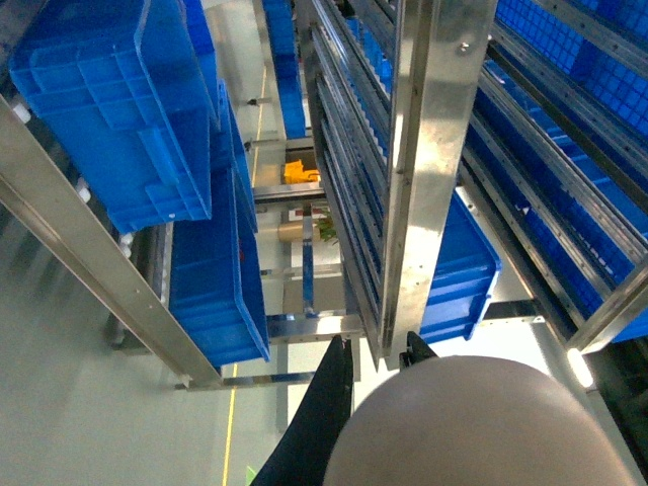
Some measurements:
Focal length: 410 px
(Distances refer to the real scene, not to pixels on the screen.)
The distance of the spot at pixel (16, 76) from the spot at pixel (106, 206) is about 0.205m.
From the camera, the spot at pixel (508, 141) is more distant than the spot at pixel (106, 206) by 0.479m.
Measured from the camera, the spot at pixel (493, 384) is 0.077m away.
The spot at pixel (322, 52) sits 1.149m from the camera.
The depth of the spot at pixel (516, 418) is 0.070m.
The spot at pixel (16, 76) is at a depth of 0.468m.
